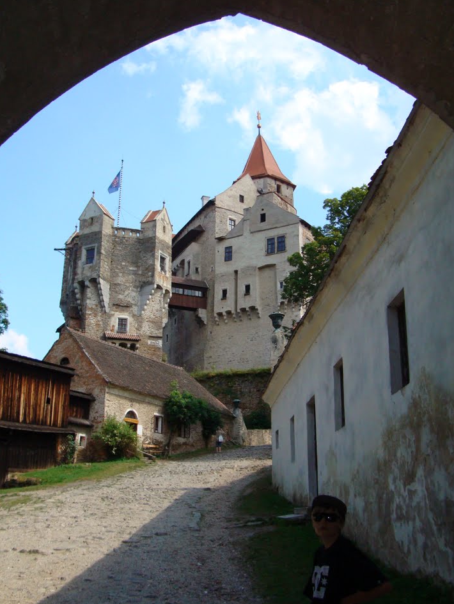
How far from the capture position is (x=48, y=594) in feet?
25.6

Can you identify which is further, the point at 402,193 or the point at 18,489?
the point at 18,489

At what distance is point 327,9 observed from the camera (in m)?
3.68

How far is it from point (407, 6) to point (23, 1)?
1986 mm

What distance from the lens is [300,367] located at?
15797 mm

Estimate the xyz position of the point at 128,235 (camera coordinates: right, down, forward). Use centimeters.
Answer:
(-909, -619, 6077)

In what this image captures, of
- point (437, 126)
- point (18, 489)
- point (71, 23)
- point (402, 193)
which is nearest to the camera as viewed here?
point (71, 23)

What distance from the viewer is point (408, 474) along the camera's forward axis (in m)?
7.30

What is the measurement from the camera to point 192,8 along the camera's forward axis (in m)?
3.74

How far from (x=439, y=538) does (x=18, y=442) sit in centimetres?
2117

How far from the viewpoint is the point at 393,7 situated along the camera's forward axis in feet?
11.6

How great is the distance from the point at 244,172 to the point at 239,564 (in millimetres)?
70832

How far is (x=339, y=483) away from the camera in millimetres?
10829

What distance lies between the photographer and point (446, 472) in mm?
6233

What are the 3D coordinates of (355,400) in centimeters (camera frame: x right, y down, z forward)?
(195, 149, 996)

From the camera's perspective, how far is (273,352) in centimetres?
4347

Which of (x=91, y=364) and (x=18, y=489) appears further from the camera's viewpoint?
(x=91, y=364)

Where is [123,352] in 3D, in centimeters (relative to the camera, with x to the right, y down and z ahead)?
(-572, 276, 3611)

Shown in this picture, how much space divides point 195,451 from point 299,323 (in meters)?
21.3

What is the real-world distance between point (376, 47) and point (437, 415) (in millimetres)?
4039

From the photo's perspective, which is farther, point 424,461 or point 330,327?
point 330,327

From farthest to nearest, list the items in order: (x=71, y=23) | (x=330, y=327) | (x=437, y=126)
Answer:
(x=330, y=327) > (x=437, y=126) > (x=71, y=23)

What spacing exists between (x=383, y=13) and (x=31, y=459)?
24.4 meters
